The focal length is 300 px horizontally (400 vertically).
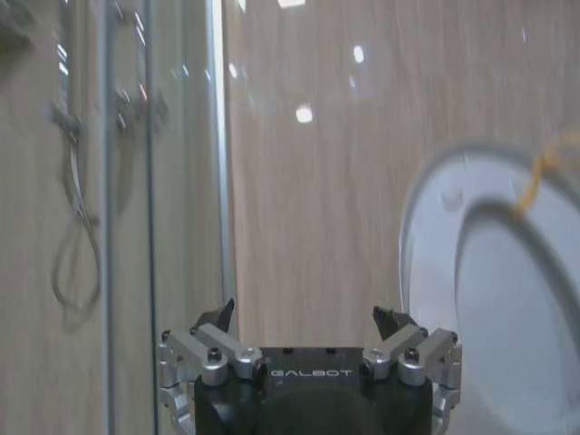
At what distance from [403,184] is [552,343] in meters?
0.428

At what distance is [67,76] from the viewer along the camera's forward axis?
2.816 feet

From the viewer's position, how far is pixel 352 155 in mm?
866

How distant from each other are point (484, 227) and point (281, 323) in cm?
52.6

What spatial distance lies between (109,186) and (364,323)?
0.648 metres

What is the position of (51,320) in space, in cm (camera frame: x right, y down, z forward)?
(-70.3, 21.6, 86.4)

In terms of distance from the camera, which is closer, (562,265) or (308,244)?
(562,265)

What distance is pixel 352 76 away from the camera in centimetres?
88.2

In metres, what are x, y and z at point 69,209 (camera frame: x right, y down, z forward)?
(-0.651, -0.028, 0.864)

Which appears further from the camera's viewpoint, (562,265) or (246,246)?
(246,246)

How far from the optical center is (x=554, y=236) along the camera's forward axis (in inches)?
20.19

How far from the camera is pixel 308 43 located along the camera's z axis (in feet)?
2.960

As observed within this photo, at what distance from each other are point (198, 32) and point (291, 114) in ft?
1.003

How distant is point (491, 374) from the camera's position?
1.679ft

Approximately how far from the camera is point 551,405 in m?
0.489

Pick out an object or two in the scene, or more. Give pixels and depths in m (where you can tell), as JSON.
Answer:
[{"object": "raised lid", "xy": [426, 235], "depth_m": 0.563}, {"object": "glass shower screen", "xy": [127, 182]}]

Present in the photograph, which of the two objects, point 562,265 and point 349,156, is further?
point 349,156

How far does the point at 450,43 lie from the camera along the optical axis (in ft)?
2.799
